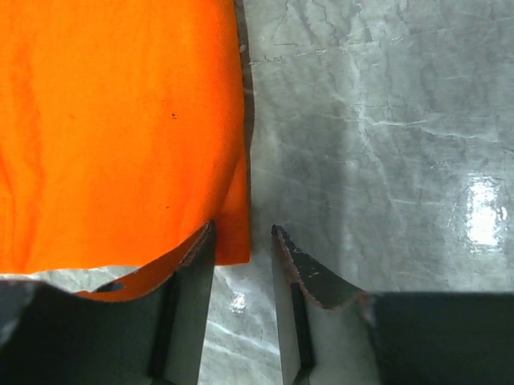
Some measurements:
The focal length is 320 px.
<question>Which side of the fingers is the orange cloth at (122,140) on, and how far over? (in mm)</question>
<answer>69 millimeters left.</answer>
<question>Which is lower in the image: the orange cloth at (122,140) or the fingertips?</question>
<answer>The fingertips.</answer>
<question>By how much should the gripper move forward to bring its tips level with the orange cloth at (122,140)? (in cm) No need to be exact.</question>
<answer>Around 5 centimeters.</answer>
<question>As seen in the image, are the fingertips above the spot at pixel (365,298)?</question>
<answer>Yes.</answer>
